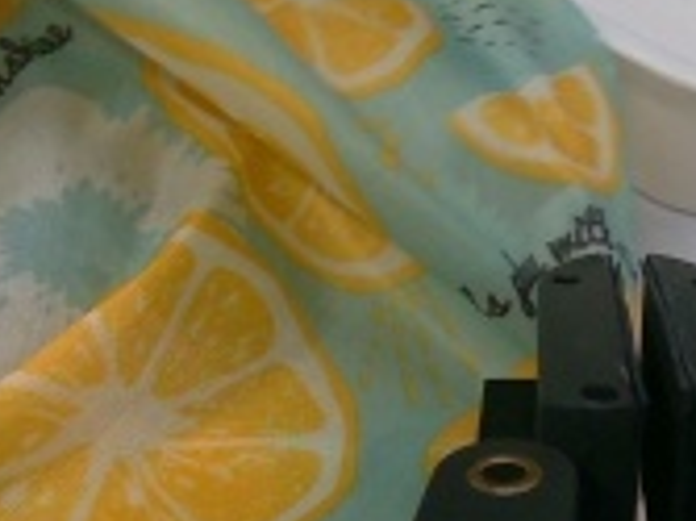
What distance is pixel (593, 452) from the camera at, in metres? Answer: 0.073
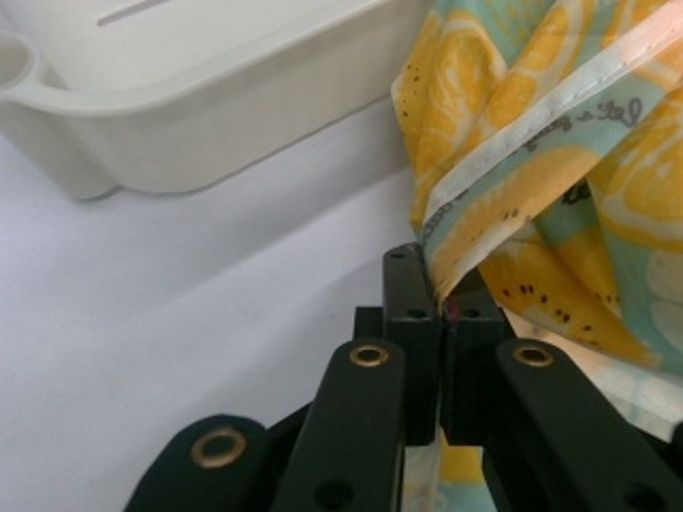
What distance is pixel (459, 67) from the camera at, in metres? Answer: 0.097
